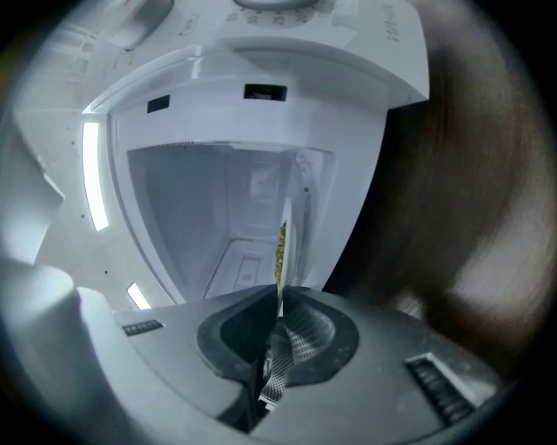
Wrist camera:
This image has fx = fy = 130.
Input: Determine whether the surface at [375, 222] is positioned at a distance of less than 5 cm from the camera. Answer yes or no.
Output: No
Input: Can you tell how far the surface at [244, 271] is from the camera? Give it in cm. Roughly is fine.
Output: 34 cm
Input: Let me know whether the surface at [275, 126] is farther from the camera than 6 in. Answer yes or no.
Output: No
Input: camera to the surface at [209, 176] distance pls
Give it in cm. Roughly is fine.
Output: 24 cm
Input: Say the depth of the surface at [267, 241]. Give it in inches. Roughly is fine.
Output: 17 in
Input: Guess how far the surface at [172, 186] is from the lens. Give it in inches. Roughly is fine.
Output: 5 in
